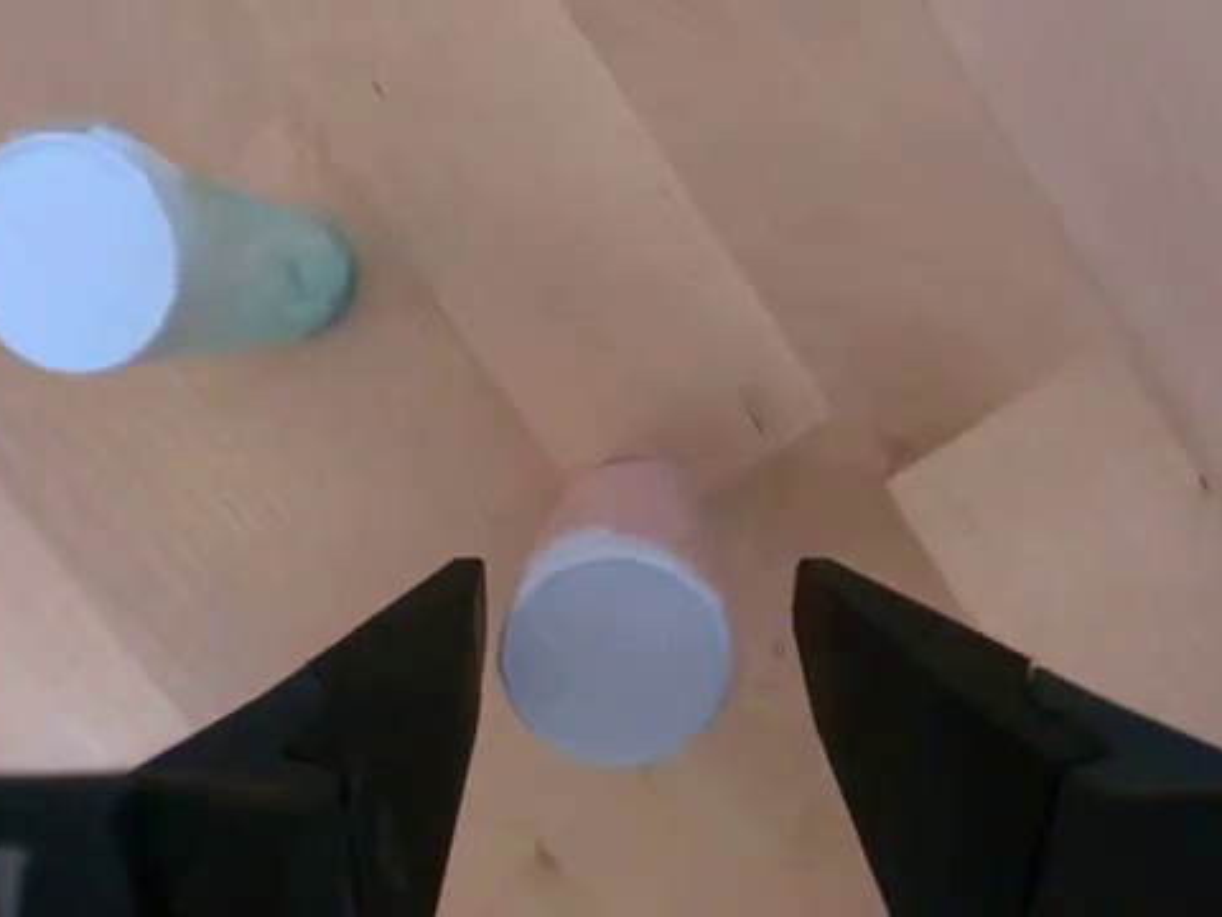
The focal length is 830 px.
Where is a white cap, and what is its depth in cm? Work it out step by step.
Location: (617, 648)
Edge pixels: (514, 610), (725, 694)
Span in the image = sqrt((725 - 514)**2 + (694 - 610)**2) = 227 px
Real span ~ 2.4 cm
Depth = focal length * real span / span in the image = 830 * 2.4 / 227 = 8.8 cm
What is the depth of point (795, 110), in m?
0.131
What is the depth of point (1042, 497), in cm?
13.7
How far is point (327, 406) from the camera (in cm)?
14.7
